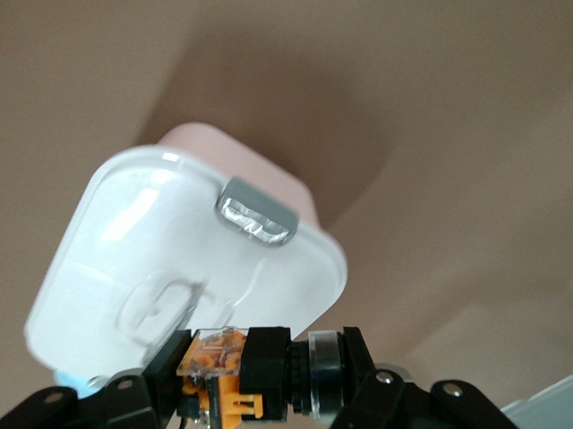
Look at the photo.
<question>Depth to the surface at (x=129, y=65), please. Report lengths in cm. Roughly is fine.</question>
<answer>35</answer>
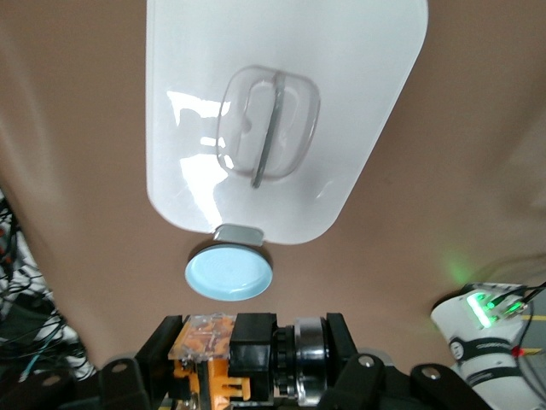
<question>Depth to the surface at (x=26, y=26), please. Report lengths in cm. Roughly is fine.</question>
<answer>41</answer>
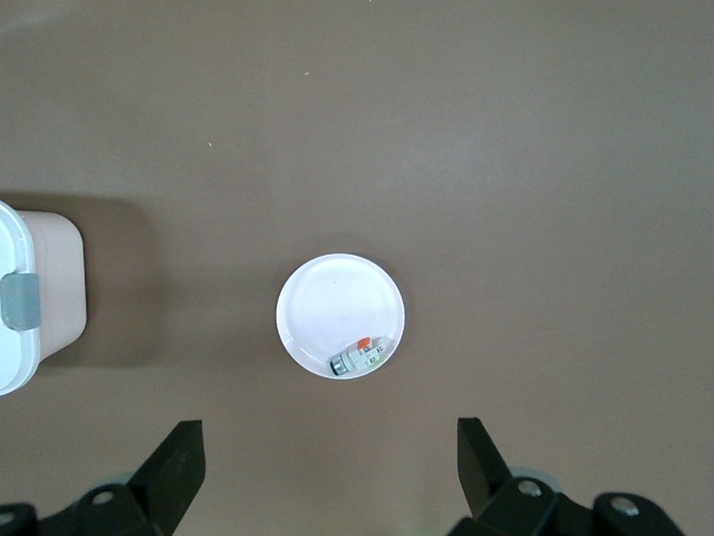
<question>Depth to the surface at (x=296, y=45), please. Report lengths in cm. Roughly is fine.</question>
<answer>59</answer>
